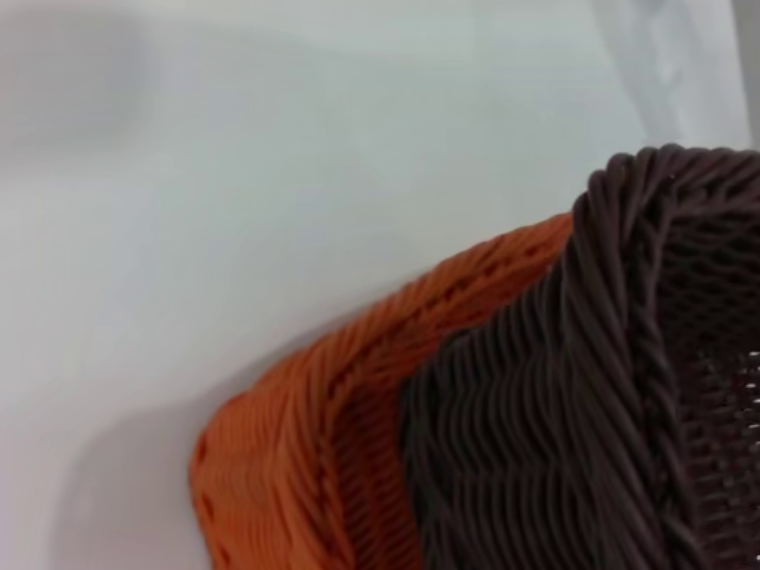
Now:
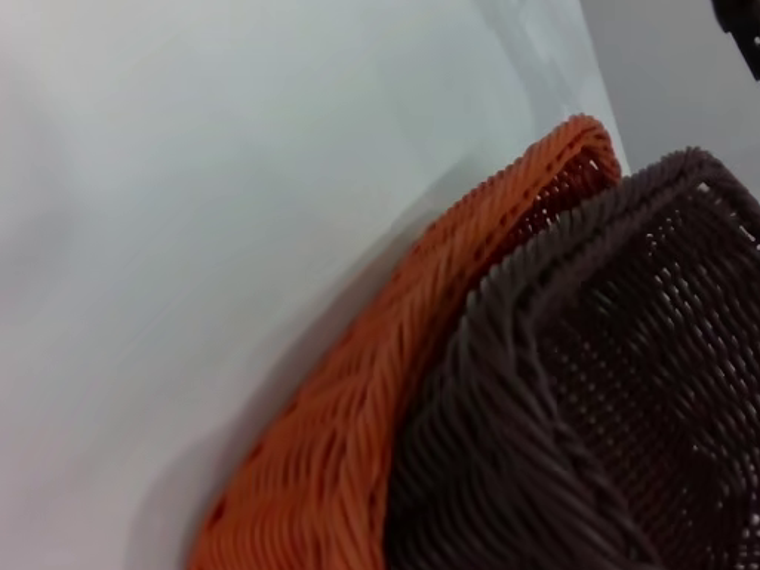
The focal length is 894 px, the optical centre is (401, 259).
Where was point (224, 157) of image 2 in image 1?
[304, 123]
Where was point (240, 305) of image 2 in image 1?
[281, 256]
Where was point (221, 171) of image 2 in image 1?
[297, 133]
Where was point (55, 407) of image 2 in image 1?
[72, 271]
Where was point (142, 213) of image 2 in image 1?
[208, 142]
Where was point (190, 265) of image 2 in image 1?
[241, 202]
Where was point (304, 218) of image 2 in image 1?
[372, 205]
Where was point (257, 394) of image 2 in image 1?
[273, 341]
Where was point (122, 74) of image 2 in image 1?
[225, 21]
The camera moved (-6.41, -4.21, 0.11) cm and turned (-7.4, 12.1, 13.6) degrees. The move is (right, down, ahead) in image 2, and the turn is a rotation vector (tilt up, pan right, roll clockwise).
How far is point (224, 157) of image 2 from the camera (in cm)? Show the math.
Same point in image 1: (304, 123)
Lens distortion: small
Without the rotation = (304, 123) rotated by (7.4, -12.1, -13.6) degrees = (55, 45)
Shift in x = 55 − 224 = -169 px
Pixels from centre = 55 − 401 = -346 px
Depth = (focal length × move right − pixels from centre × move ahead) ÷ shift = (894 × (-6.41) − (-346) × 0.11) ÷ (-169) = (-5730.54 − (-38.06)) ÷ (-169) = -5692.48 ÷ (-169) = 33.7 cm
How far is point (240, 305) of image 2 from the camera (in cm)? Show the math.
Same point in image 1: (281, 256)
Lens distortion: small
Without the rotation = (281, 256) rotated by (7.4, -12.1, -13.6) degrees = (69, 191)
Shift in x = 69 − 240 = -171 px
Pixels from centre = 69 − 401 = -332 px
Depth = (focal length × move right − pixels from centre × move ahead) ÷ shift = (894 × (-6.41) − (-332) × 0.11) ÷ (-171) = (-5730.54 − (-36.52)) ÷ (-171) = -5694.02 ÷ (-171) = 33.3 cm
